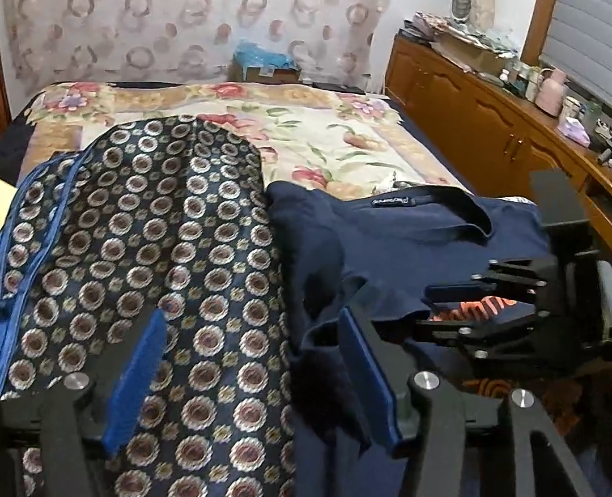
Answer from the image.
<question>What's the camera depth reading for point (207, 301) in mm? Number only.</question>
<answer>177</answer>
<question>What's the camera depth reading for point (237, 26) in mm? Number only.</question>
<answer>1602</answer>
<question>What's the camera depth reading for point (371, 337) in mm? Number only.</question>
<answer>99</answer>
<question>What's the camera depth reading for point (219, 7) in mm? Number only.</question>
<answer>1491</answer>
